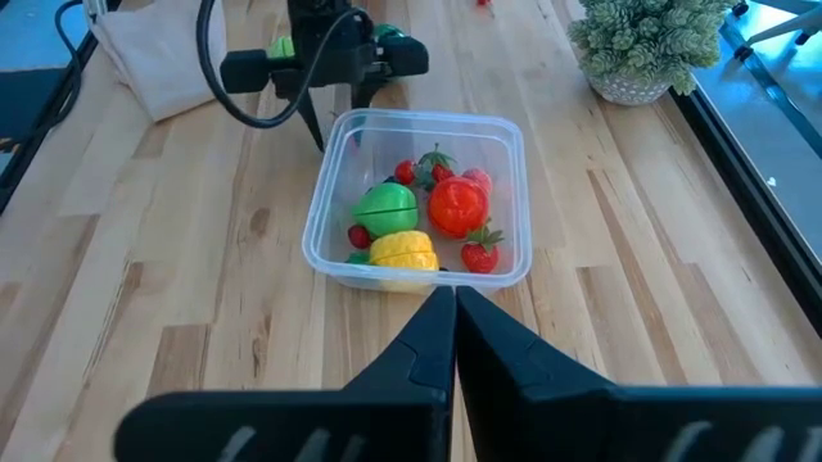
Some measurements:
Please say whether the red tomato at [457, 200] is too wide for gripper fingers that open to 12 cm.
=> no
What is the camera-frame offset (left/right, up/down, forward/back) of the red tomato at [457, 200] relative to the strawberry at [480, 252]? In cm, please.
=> left by 1.9, then up by 4.4, then forward by 0.4
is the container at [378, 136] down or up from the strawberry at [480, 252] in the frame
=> up
